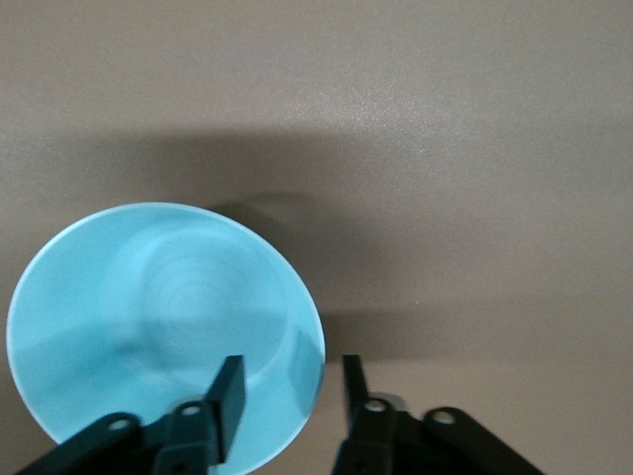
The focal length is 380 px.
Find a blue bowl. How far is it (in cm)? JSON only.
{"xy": [131, 309], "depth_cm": 18.5}
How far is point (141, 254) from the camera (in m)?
0.180
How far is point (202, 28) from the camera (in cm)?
16.1
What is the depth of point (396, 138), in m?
0.171
